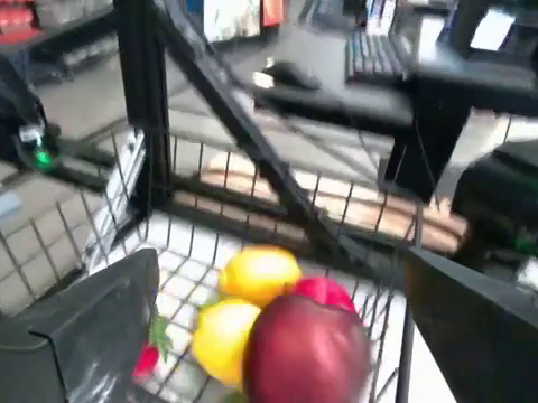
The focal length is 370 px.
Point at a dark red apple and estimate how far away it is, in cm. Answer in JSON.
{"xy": [307, 352], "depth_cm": 20.4}
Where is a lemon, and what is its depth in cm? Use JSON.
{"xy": [225, 319], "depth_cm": 23.8}
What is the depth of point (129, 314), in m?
0.086
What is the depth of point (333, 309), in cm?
22.5
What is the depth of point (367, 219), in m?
0.407
